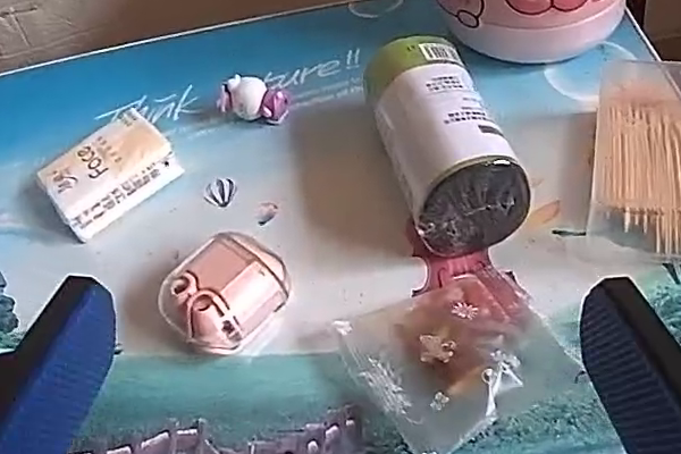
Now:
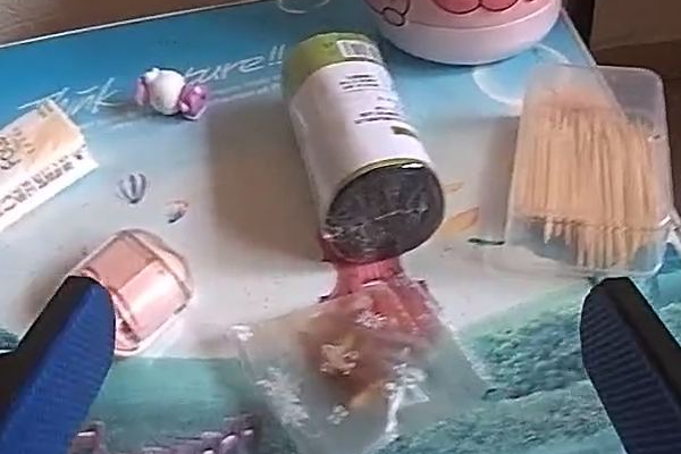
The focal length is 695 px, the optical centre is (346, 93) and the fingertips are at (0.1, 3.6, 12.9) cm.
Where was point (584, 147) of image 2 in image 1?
[656, 140]
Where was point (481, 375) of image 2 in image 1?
[573, 358]
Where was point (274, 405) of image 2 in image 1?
[376, 395]
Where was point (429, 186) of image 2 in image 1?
[517, 182]
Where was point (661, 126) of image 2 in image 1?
out of view
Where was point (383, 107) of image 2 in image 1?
[469, 107]
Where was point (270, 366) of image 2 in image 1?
[371, 358]
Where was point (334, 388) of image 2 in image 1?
[433, 377]
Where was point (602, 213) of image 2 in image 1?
[676, 203]
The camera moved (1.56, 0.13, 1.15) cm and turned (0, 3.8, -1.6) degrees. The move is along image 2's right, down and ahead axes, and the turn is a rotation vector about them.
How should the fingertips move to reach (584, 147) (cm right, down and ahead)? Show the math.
Match in image 1: (656, 140)
Lens distortion: too large to triangulate
Estimated depth ≈ 27.5 cm
Right of the camera ≈ 9.8 cm
Down from the camera ≈ 2.2 cm
From the fingertips = (right, down, depth) − fingertips = (9.8, 2.2, 27.5) − (0.1, 3.6, 12.9) = (9.7, -1.4, 14.6) cm
Between the fingers? no
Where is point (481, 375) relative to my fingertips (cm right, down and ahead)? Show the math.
Match in image 1: (573, 358)
Lens distortion: too large to triangulate
Estimated depth ≈ 19.6 cm
Right of the camera ≈ 4.1 cm
Down from the camera ≈ 8.5 cm
From the fingertips = (right, down, depth) − fingertips = (4.1, 8.5, 19.6) − (0.1, 3.6, 12.9) = (4.0, 4.9, 6.7) cm
Between the fingers? no
